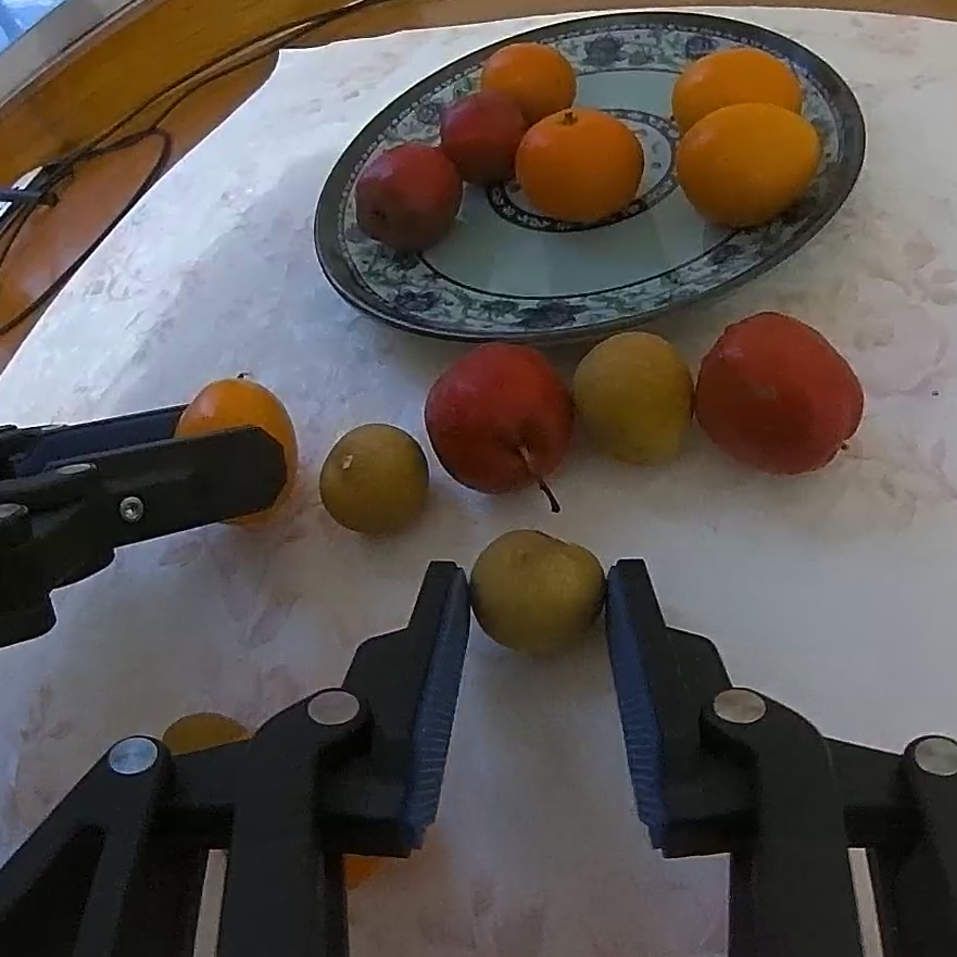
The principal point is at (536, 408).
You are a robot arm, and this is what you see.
Query: Where would the loose red apple be in the camera's coordinate system (x right, y down, z forward)? Give x, y, z in m.
Result: (-0.007, 0.002, 0.133)
Query: Estimate the camera-relative 3D coordinates of the small yellow-brown pear. Units: m. Axes: x right, y down, z forward.
Result: (0.000, 0.032, 0.115)
